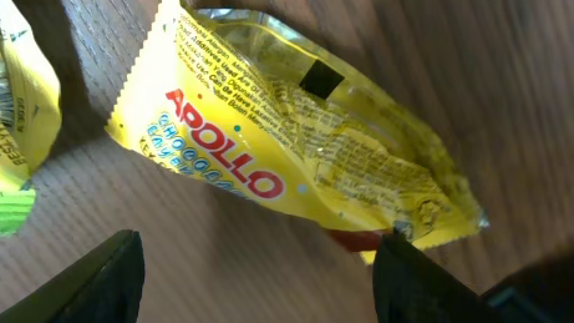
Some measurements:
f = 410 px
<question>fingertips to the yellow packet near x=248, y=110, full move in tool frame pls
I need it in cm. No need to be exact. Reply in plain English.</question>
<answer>The fingertips will meet the yellow packet near x=248, y=110 after a gripper-frame move of 0 cm left, 3 cm up and 1 cm forward.</answer>
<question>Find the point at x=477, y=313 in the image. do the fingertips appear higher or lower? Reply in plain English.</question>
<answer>In the image, the fingertips appear higher than the point at x=477, y=313.</answer>
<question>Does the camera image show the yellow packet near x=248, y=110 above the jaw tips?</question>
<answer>Yes.</answer>
